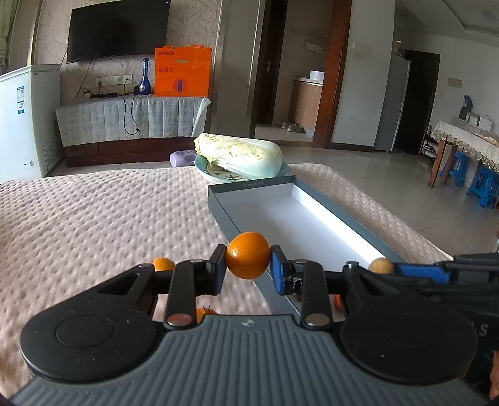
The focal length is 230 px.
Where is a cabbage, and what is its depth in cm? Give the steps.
Pixel: (252, 158)
Endpoints: (235, 172), (240, 137)
Apparent size = √((240 − 235)² + (172 − 137)²) = 35 px
Actual size ≈ 7.5 cm
Depth = focal length × actual size / apparent size = 230 × 7.5 / 35 = 49.3 cm
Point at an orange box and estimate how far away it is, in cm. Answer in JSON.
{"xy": [181, 69], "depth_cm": 143.5}
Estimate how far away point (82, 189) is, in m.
0.385
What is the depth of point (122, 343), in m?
0.045
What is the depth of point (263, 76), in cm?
318.3
